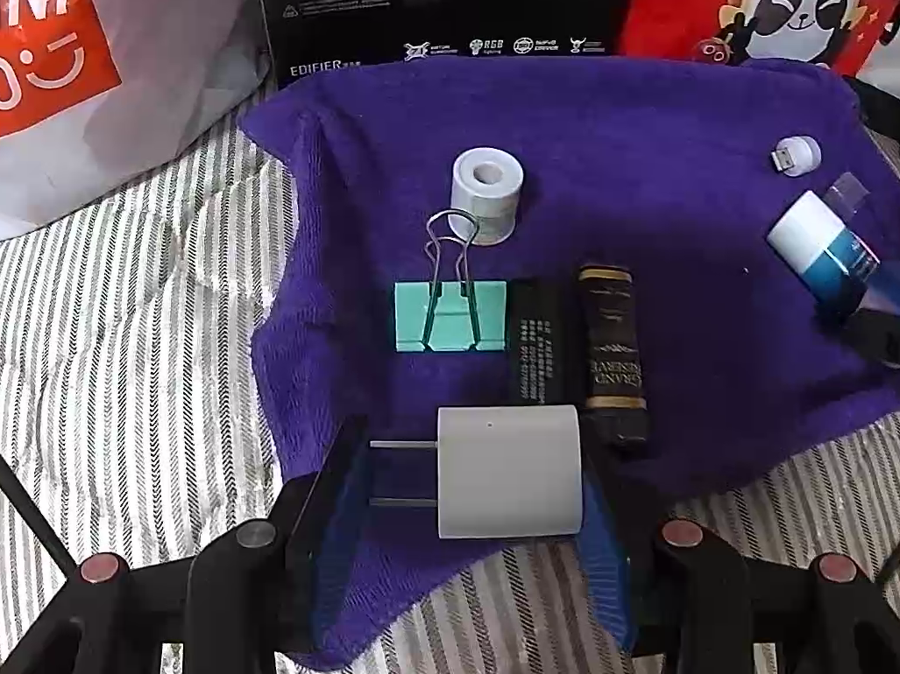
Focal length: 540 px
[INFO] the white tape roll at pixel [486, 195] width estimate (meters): 0.027
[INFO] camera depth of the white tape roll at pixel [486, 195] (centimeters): 20.8
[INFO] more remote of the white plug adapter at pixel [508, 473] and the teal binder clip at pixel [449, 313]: teal binder clip
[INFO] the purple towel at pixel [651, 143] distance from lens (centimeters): 27.4
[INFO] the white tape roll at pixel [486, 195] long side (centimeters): 4.2
